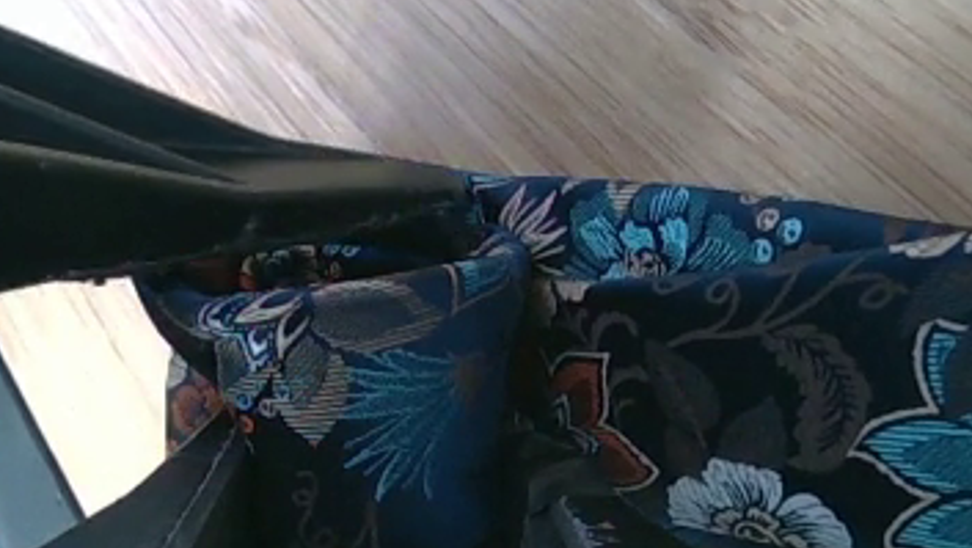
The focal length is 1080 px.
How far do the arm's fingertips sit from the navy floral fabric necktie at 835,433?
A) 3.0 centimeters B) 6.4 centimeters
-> B
